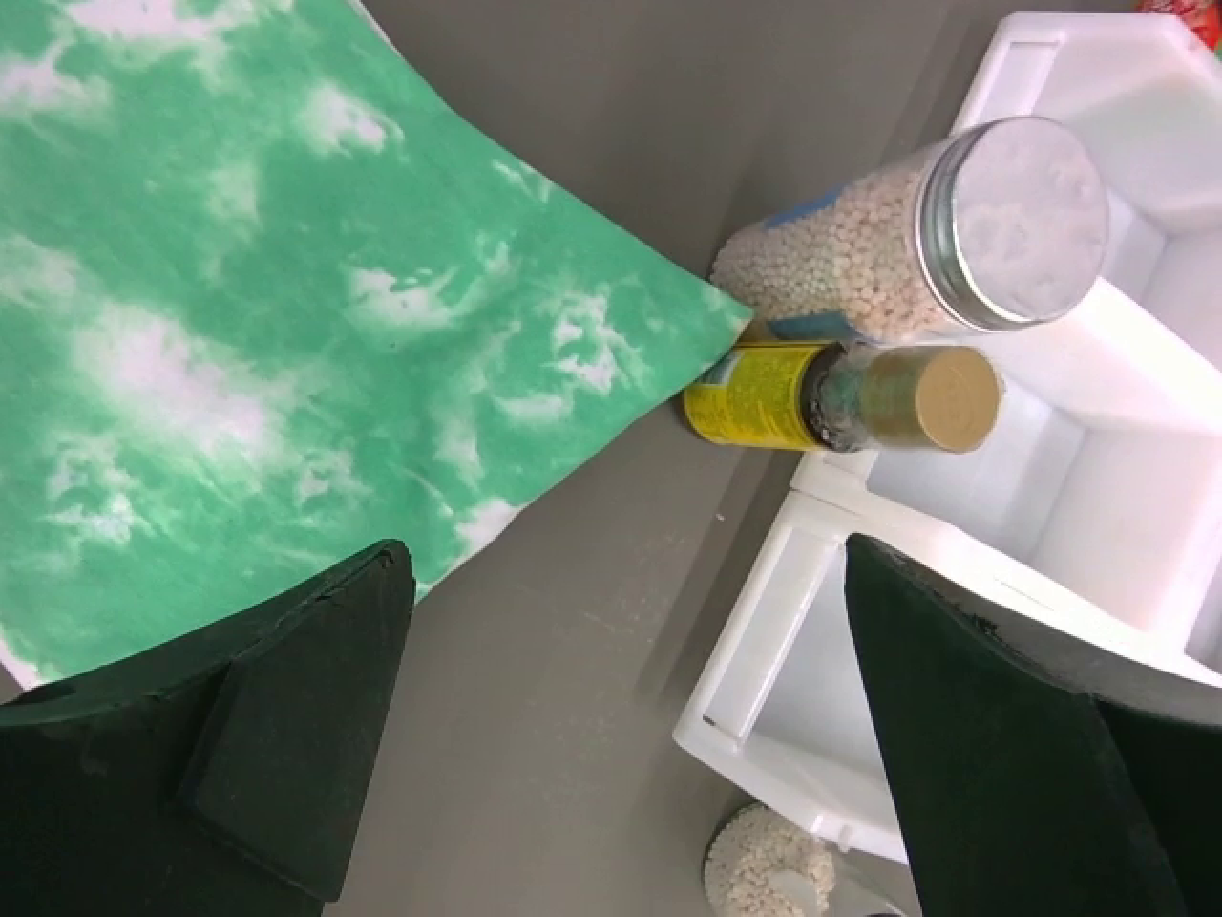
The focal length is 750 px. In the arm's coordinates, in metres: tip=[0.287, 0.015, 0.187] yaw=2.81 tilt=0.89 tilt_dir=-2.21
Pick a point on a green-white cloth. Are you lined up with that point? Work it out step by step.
Green-white cloth: at (289, 344)
Where the gripper would land if it went straight down: (503, 499)
Gap right in the picture ≈ -0.073 m
Gap up in the picture ≈ 0.055 m
Picture right, in the arm's axes = (cos(yaw), sin(yaw)) = (cos(2.81), sin(2.81)) = (-0.946, 0.326)
Picture up, in the arm's axes = (-sin(yaw), cos(yaw)) = (-0.326, -0.946)
Move = gap right * picture right + gap up * picture up = -0.073 * (-0.946, 0.326) + 0.055 * (-0.326, -0.946) = (0.051, -0.076) m
New position = tip + move = (0.287, 0.015) + (0.051, -0.076) = (0.338, -0.061) m
Distance to move = sqrt(0.051^2 + (-0.076)^2) = 0.092 m
Lined up (within 0.02 m)? 0.092 >= 0.02, so no
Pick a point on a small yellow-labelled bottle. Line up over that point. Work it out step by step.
Small yellow-labelled bottle: at (821, 396)
Where the gripper would land if it went straight down: (503, 499)
Gap right in the picture ≈ 0.085 m
Gap up in the picture ≈ 0.035 m
Picture right, in the arm's axes = (cos(yaw), sin(yaw)) = (cos(2.81), sin(2.81)) = (-0.946, 0.326)
Picture up, in the arm's axes = (-sin(yaw), cos(yaw)) = (-0.326, -0.946)
Move = gap right * picture right + gap up * picture up = 0.085 * (-0.946, 0.326) + 0.035 * (-0.326, -0.946) = (-0.092, -0.005) m
New position = tip + move = (0.287, 0.015) + (-0.092, -0.005) = (0.195, 0.010) m
Distance to move = sqrt((-0.092)^2 + (-0.005)^2) = 0.092 m
Lined up before the move (within 0.02 m)? 0.092 >= 0.02, so no
